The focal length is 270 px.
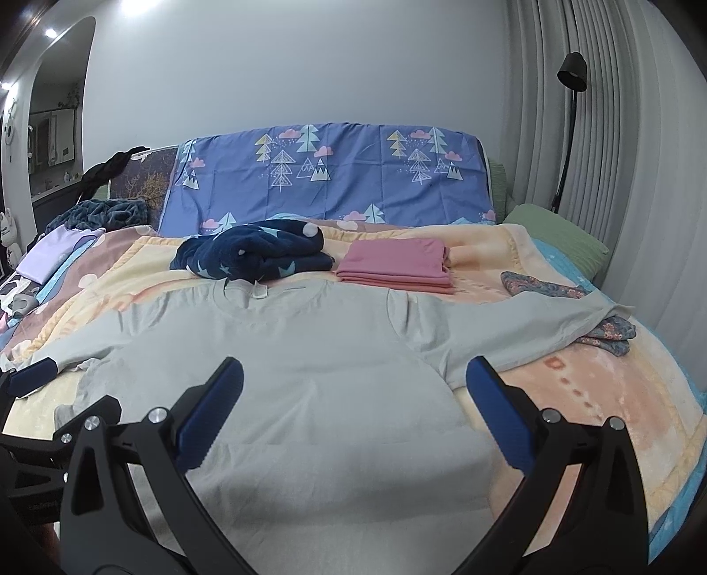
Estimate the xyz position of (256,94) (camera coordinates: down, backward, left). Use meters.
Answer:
(-0.878, -1.011, 0.463)

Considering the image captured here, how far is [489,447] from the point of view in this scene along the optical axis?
6.91 inches

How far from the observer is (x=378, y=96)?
1.099m

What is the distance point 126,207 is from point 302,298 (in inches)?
43.32

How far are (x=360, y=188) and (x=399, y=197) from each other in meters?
0.162

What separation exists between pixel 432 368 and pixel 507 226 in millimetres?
611

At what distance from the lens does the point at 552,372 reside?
23.7cm

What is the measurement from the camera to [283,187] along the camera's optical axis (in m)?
1.022

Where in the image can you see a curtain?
(619, 177)

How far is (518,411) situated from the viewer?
6.5cm

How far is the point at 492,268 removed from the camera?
617 mm

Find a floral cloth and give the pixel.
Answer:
[610, 336]

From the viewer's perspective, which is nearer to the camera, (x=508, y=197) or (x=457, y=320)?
(x=457, y=320)

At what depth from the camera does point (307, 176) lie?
1031 millimetres

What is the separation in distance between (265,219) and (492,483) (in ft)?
3.459

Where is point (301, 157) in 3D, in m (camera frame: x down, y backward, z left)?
(-0.502, -1.026, 0.217)

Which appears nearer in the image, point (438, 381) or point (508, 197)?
point (438, 381)

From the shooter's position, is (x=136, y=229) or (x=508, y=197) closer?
(x=136, y=229)

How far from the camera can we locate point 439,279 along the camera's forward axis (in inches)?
16.89
